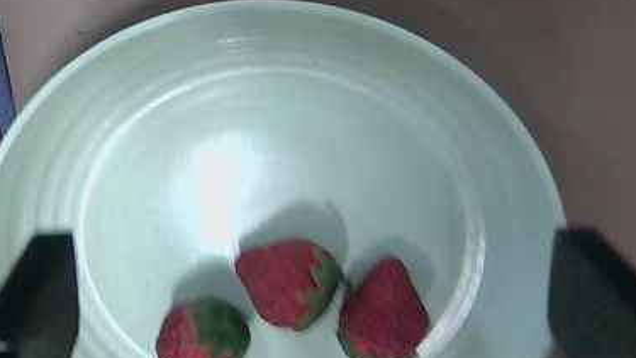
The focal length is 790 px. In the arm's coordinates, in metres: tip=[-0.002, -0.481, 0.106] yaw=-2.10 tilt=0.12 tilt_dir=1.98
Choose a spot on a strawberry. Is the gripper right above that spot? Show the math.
Strawberry: pixel (292, 277)
Where the gripper would land: (318, 90)
Offset right in the picture ~ -0.008 m
Offset up in the picture ~ -0.063 m
Picture right, in the arm's axes = (cos(yaw), sin(yaw)) = (cos(-2.10), sin(-2.10)) = (-0.505, -0.863)
Picture up, in the arm's axes = (-sin(yaw), cos(yaw)) = (0.863, -0.505)
Move = offset right * picture right + offset up * picture up = -0.008 * (-0.505, -0.863) + (-0.063) * (0.863, -0.505) = (-0.050, 0.039) m
Goal = tip + move = (-0.002, -0.481) + (-0.050, 0.039) = (-0.052, -0.442) m
Distance to move = sqrt((-0.050)**2 + 0.039**2) = 0.063 m
Lined up (within 0.02 m)? 0.063 >= 0.02, so no
